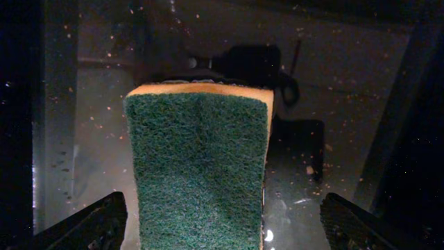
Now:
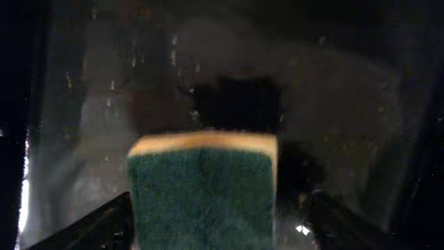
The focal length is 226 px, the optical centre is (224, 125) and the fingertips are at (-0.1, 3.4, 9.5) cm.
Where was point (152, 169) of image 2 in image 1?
[150, 108]
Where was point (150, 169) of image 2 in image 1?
[148, 108]
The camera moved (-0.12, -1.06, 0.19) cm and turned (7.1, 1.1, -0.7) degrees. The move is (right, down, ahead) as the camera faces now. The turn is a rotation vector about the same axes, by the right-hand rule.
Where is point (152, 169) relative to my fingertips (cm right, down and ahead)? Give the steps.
Same point in image 1: (150, 108)
Lens distortion: small
Without the rotation = (150, 108) rotated by (-7.1, -1.1, 0.7) degrees = (145, 135)
Disparity in y = 135 - 169 = -34 px
Pixels from centre = 135 - 125 = 10 px
Depth = (focal length * move down - pixels from centre * move ahead) / disparity = (226 * (-1.06) - 10 * 0.19) / (-34) = (-239.56 - 1.9) / (-34) = -241.46 / (-34) = 7.1 cm
Right of the camera = (x - centre x) * depth / focal length = (152 - 224) * 7.1 / 226 = -2.3 cm
Down from the camera = (y - centre y) * depth / focal length = (169 - 125) * 7.1 / 226 = 1.4 cm
From the fingertips = (right, down, depth) - fingertips = (-2.3, 1.4, 7.1) - (-0.1, 3.4, 9.5) = (-2.2, -2.0, -2.4) cm
Is that point where the fingertips would close? no
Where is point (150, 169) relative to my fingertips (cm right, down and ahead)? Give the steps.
Same point in image 1: (148, 108)
Lens distortion: small
Without the rotation = (148, 108) rotated by (-7.1, -1.1, 0.7) degrees = (143, 135)
Disparity in y = 135 - 169 = -34 px
Pixels from centre = 135 - 125 = 10 px
Depth = (focal length * move down - pixels from centre * move ahead) / disparity = (226 * (-1.06) - 10 * 0.19) / (-34) = (-239.56 - 1.9) / (-34) = -241.46 / (-34) = 7.1 cm
Right of the camera = (x - centre x) * depth / focal length = (150 - 224) * 7.1 / 226 = -2.3 cm
Down from the camera = (y - centre y) * depth / focal length = (169 - 125) * 7.1 / 226 = 1.4 cm
From the fingertips = (right, down, depth) - fingertips = (-2.3, 1.4, 7.1) - (-0.1, 3.4, 9.5) = (-2.2, -2.0, -2.4) cm
Is that point where the fingertips would close? no
